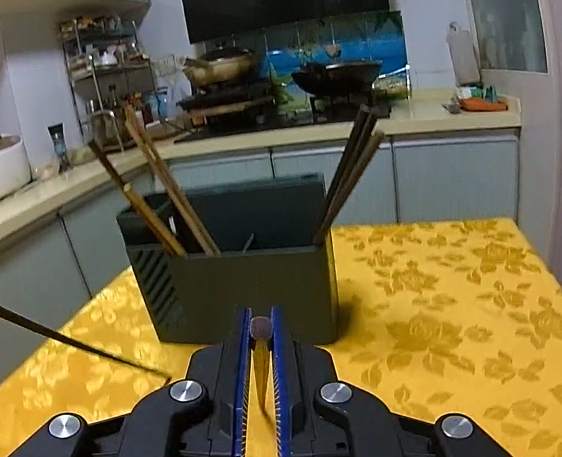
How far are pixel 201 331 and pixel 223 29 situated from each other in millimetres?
1396

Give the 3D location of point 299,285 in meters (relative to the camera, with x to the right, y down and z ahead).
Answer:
(0.018, 0.054, 0.364)

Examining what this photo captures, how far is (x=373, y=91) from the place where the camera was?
58.60 inches

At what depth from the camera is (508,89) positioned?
97.5cm

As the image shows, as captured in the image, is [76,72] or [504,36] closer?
[504,36]

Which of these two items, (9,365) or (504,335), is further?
(9,365)

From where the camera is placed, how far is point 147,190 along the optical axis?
1283mm

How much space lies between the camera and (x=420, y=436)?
0.067 m

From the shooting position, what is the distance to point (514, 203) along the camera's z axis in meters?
1.008

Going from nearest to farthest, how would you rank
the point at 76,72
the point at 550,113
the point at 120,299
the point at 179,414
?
the point at 179,414, the point at 120,299, the point at 550,113, the point at 76,72

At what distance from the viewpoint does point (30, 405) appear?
0.334 metres

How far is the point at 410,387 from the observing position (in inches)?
12.29

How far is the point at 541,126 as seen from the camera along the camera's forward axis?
29.89 inches

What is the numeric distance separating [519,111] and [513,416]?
3.075ft

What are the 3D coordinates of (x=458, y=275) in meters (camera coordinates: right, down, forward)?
(0.228, 0.061, 0.462)

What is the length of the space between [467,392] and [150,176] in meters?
1.229

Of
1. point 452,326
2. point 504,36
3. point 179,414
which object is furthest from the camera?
point 504,36

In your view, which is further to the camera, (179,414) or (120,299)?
(120,299)

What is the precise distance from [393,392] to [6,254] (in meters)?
0.842

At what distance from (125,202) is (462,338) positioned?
1.070 m

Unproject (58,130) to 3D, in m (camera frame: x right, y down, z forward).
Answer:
(-0.793, -0.351, 1.201)

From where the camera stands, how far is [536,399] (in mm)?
255

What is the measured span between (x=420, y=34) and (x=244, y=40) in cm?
75.3
